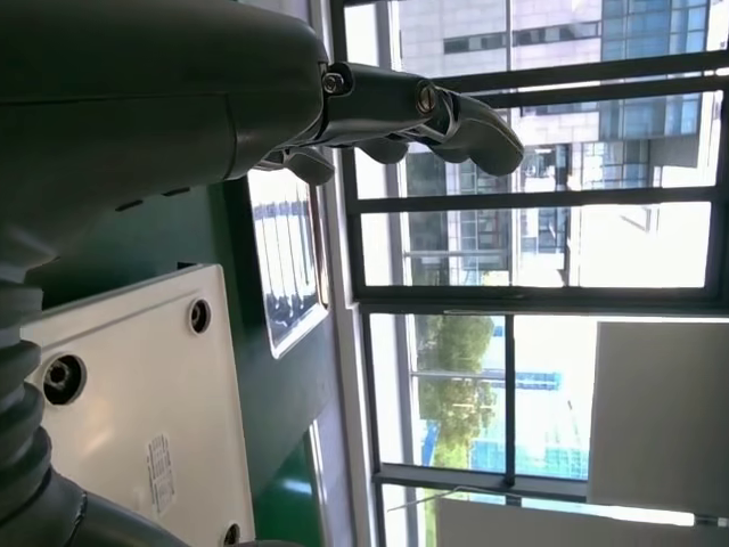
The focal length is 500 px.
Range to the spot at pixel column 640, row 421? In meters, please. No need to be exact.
Roughly 2.53 m
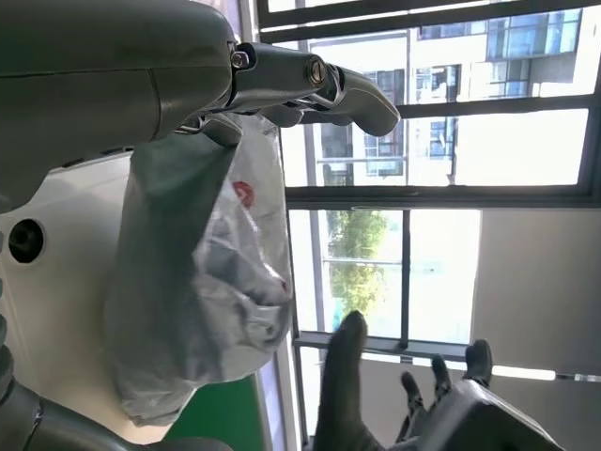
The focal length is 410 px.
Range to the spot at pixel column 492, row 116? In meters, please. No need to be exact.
Roughly 2.50 m
